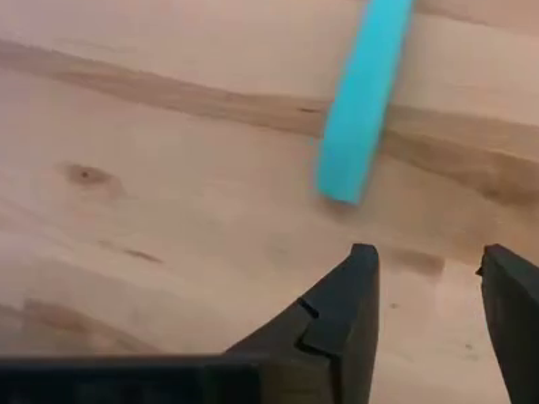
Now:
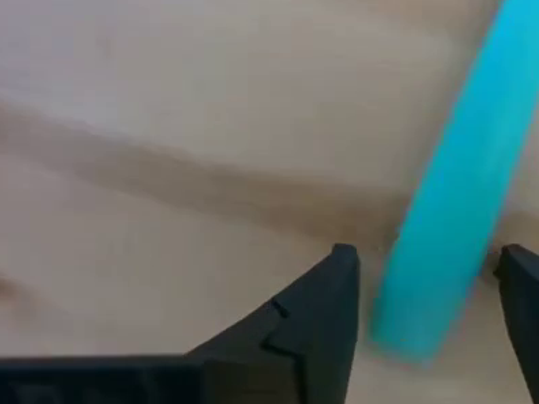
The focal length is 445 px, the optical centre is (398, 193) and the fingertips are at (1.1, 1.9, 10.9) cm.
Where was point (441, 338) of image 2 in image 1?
[360, 185]
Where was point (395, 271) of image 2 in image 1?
[329, 145]
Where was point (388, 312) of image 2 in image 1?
[325, 165]
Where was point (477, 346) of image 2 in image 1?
[391, 201]
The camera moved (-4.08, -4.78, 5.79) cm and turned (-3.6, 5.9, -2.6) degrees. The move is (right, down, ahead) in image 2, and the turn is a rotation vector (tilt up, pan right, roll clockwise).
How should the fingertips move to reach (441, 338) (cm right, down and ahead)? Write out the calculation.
In image 1: (360, 185)
Lens distortion: small
Without the rotation = (360, 185) rotated by (3.6, -5.9, 2.6) degrees = (314, 154)
Disparity in y = 154 - 338 = -184 px
Pixels from centre = 154 - 193 = -39 px
Depth = (focal length * move down - pixels from centre * move ahead) / disparity = (445 * (-4.78) - (-39) * 5.79) / (-184) = (-2127.1 - (-225.81)) / (-184) = -1901.29 / (-184) = 10.3 cm
Right of the camera = (x - centre x) * depth / focal length = (441 - 398) * 10.3 / 445 = 1.0 cm
Down from the camera = (y - centre y) * depth / focal length = (338 - 193) * 10.3 / 445 = 3.4 cm
From the fingertips = (right, down, depth) - fingertips = (1.0, 3.4, 10.3) - (1.1, 1.9, 10.9) = (-0.1, 1.5, -0.6) cm
Is that point where the fingertips would close? maybe
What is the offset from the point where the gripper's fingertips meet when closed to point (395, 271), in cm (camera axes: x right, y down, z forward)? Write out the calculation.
In image 1: (329, 145)
Lens distortion: small
Without the rotation = (329, 145) rotated by (3.6, -5.9, 2.6) degrees = (283, 111)
Disparity in y = 111 - 271 = -160 px
Pixels from centre = 111 - 193 = -82 px
Depth = (focal length * move down - pixels from centre * move ahead) / disparity = (445 * (-4.78) - (-82) * 5.79) / (-160) = (-2127.1 - (-474.78)) / (-160) = -1652.32 / (-160) = 10.3 cm
Right of the camera = (x - centre x) * depth / focal length = (395 - 398) * 10.3 / 445 = -0.1 cm
Down from the camera = (y - centre y) * depth / focal length = (271 - 193) * 10.3 / 445 = 1.8 cm
From the fingertips = (right, down, depth) - fingertips = (-0.1, 1.8, 10.3) - (1.1, 1.9, 10.9) = (-1.2, -0.1, -0.6) cm
Is that point where the fingertips would close? yes
